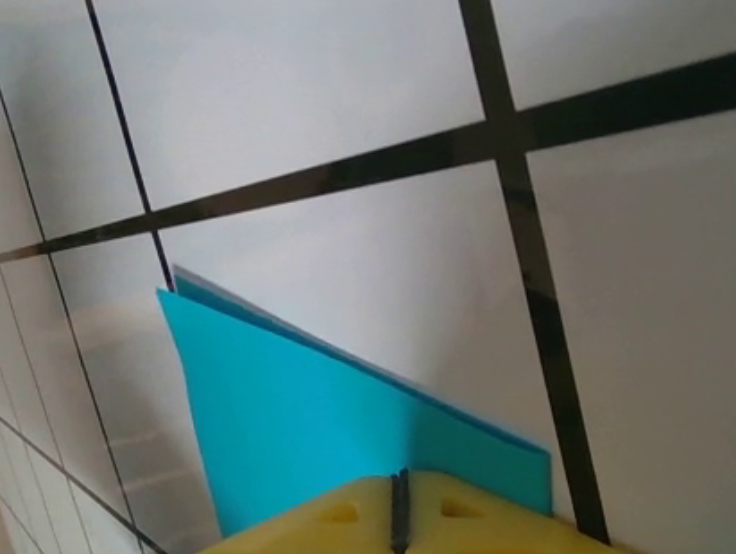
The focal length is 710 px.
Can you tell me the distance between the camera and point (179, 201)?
0.13 meters

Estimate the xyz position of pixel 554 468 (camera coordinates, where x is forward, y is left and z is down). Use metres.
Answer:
(0.075, -0.020, 0.020)

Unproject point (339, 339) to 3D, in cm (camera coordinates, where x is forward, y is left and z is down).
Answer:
(10.2, 0.4, 0.9)

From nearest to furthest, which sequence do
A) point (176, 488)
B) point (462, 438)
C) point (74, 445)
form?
point (462, 438), point (176, 488), point (74, 445)

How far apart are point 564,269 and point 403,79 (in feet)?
0.09

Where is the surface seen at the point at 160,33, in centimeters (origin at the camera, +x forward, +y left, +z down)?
(11.9, 3.5, -4.1)

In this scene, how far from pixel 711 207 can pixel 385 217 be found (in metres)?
0.04

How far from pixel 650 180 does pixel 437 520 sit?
43 millimetres

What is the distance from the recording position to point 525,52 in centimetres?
6.3

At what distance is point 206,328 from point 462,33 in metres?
0.09

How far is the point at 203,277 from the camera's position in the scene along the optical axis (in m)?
0.14

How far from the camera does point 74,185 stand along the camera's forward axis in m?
0.18

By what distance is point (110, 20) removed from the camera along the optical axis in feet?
0.44

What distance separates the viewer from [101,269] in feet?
0.61

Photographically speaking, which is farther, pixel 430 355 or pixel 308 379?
pixel 308 379

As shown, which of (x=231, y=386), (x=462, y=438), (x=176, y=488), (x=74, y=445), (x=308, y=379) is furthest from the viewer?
(x=74, y=445)

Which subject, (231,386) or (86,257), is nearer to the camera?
(231,386)

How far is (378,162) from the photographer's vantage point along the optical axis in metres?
0.08

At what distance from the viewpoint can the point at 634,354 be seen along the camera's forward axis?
0.207 ft

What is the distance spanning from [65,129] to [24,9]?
0.105ft

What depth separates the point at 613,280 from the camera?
0.06 m

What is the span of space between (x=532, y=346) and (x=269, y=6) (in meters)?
0.06

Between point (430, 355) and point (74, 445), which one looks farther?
point (74, 445)
